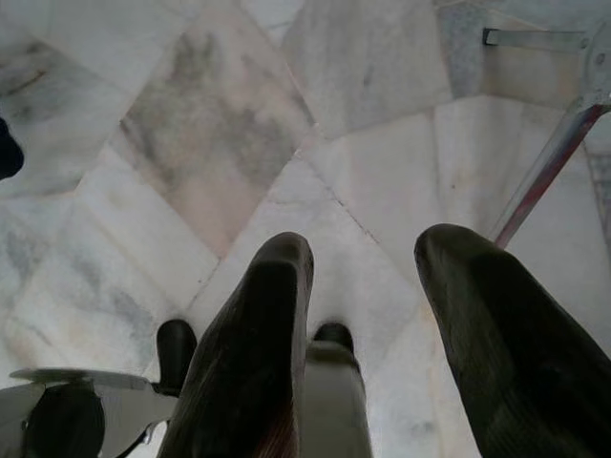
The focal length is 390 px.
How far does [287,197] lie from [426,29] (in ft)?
1.256

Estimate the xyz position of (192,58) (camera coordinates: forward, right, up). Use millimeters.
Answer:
(716, -212, 309)

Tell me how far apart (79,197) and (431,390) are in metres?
0.708

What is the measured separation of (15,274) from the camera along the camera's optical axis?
718 millimetres

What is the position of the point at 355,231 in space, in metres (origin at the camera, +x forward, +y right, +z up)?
(0.664, 0.083, -0.010)

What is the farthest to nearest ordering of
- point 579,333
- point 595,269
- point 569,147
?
point 595,269 → point 569,147 → point 579,333

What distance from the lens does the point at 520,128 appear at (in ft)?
2.139

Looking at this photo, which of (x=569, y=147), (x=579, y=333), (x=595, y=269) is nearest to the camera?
(x=579, y=333)

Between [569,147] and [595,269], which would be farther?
[595,269]

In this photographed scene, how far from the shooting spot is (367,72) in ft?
2.236

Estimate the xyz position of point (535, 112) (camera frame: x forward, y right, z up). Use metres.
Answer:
(0.652, 0.385, 0.191)

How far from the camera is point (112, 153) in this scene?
0.718m

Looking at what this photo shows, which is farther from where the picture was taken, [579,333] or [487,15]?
[487,15]

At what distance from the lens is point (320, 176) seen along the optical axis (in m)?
0.676

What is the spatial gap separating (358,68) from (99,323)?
0.648 m

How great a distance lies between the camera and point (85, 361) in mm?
691

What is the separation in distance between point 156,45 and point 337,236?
1.623 ft

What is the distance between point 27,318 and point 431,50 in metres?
0.873

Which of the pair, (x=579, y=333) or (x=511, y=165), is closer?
(x=579, y=333)

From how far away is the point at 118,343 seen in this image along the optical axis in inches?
27.01

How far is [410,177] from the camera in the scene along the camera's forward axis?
0.662 m

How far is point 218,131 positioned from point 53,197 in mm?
336

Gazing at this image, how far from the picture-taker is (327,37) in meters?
0.693
